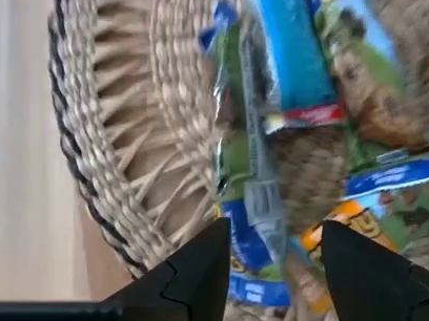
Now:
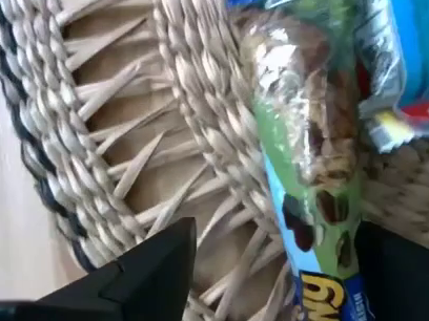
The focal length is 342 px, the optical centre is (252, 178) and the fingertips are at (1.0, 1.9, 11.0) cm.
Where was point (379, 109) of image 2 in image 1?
[269, 111]
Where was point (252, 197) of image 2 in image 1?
[205, 171]
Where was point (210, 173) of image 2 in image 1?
[180, 156]
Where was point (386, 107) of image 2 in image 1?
[274, 111]
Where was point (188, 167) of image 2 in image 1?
[166, 151]
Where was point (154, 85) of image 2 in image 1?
[147, 100]
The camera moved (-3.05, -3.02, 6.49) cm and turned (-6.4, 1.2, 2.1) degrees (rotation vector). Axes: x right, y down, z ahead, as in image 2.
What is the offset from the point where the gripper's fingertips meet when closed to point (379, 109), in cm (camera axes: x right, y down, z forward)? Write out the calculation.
Match in image 1: (269, 111)
Lens distortion: small
With the camera's turn undone = (269, 111) rotated by (6.4, -1.2, -2.1) degrees = (259, 70)
Disparity in x = 259 - 379 = -120 px
Pixels from centre = 259 - 252 = 7 px
Depth = (focal length × move right - pixels from centre × move ahead) / disparity = (342 × (-3.05) - 7 × 6.49) / (-120) = (-1043.1 - 45.43) / (-120) = -1088.53 / (-120) = 9.1 cm
Right of the camera = (x - centre x) × depth / focal length = (379 - 252) × 9.1 / 342 = 3.4 cm
Down from the camera = (y - centre y) × depth / focal length = (109 - 178) × 9.1 / 342 = -1.8 cm
From the fingertips = (right, down, depth) - fingertips = (3.4, -1.8, 9.1) - (1.0, 1.9, 11.0) = (2.4, -3.7, -1.9) cm
Between the fingers? no
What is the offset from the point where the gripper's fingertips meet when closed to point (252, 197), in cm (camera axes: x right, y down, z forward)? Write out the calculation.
Match in image 1: (205, 171)
Lens distortion: small
With the camera's turn undone = (205, 171) rotated by (6.4, -1.2, -2.1) degrees = (196, 134)
Disparity in y = 134 - 197 = -63 px
Pixels from centre = 134 - 178 = -44 px
Depth = (focal length × move down - pixels from centre × move ahead) / disparity = (342 × (-3.02) - (-44) × 6.49) / (-63) = (-1032.84 - (-285.56)) / (-63) = -747.28 / (-63) = 11.9 cm
Right of the camera = (x - centre x) × depth / focal length = (252 - 252) × 11.9 / 342 = 0.0 cm
Down from the camera = (y - centre y) × depth / focal length = (197 - 178) × 11.9 / 342 = 0.7 cm
From the fingertips = (right, down, depth) - fingertips = (0.0, 0.7, 11.9) - (1.0, 1.9, 11.0) = (-1.0, -1.2, 0.9) cm
Between the fingers? maybe
